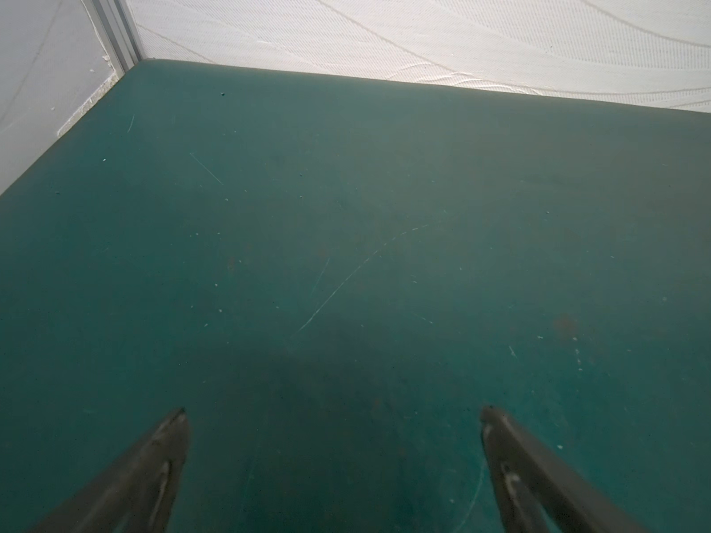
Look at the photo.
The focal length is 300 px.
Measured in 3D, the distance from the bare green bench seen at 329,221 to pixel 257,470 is 6.0 inches.
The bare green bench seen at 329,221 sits 9.0 inches from the camera.
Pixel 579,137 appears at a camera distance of 12.8 inches.
